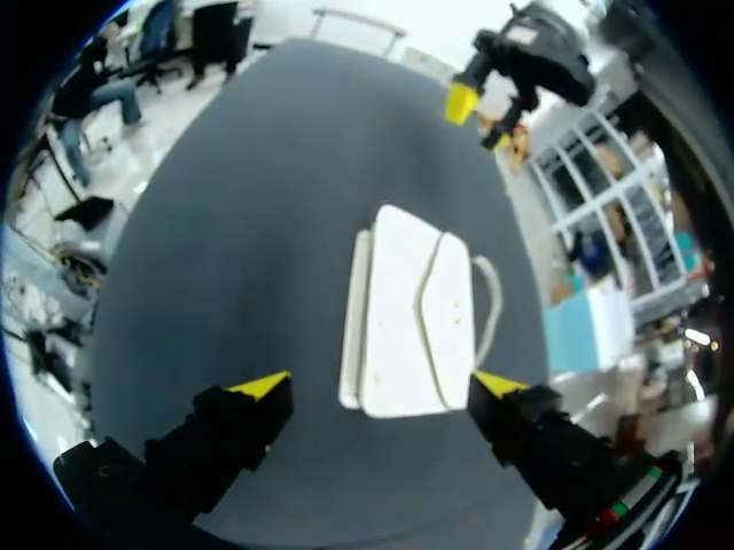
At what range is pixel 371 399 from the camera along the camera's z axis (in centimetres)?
17.7

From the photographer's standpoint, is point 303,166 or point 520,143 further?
point 520,143

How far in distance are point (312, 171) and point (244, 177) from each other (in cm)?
9.2

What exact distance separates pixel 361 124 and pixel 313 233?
0.263 m

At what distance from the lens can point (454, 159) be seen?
0.458 metres

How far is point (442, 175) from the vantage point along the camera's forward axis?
41.2 centimetres

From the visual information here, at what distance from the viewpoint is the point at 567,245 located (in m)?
2.268

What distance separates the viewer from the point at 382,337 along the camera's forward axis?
201 millimetres

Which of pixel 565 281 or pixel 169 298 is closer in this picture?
pixel 169 298

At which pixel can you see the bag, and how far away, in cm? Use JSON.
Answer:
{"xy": [413, 315], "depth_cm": 21.9}

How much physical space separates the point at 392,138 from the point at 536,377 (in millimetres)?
512

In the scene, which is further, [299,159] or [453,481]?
[299,159]

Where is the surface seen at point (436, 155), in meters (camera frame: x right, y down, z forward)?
(0.115, -0.262, 0.433)

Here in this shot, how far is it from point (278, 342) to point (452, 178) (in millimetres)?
410

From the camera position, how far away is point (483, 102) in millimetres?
2145

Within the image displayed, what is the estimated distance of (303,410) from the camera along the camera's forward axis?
0.202 metres

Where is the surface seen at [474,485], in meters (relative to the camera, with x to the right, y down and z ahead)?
(0.134, 0.281, 0.239)

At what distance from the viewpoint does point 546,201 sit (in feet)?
8.810
